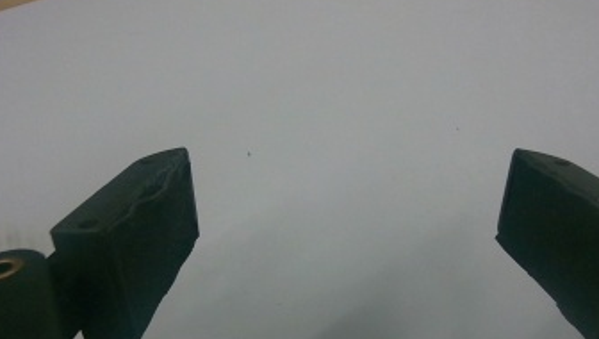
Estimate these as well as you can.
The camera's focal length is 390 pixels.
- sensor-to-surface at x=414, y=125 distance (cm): 19
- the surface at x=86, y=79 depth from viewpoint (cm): 26
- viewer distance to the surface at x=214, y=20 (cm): 30
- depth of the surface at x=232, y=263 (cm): 15
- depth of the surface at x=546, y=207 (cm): 8
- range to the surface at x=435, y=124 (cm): 19
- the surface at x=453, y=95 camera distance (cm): 21
